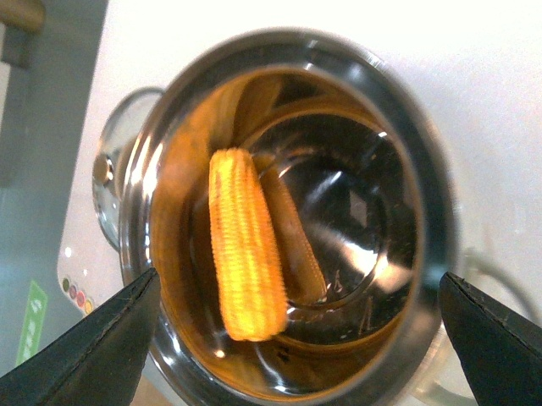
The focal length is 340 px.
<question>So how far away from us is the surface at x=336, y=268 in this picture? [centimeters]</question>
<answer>28.1</answer>
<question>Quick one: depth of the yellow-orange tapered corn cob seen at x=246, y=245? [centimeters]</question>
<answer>24.1</answer>
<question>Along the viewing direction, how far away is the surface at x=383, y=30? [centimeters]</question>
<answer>28.8</answer>
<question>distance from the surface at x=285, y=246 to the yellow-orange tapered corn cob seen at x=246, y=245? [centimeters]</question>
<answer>4.5</answer>
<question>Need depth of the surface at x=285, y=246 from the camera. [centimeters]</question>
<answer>27.6</answer>
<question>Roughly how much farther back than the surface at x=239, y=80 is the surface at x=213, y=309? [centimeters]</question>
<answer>6.5</answer>
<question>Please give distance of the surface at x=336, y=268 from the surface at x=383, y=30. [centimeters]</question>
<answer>20.8</answer>
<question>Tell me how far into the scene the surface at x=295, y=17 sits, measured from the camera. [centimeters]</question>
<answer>33.5</answer>
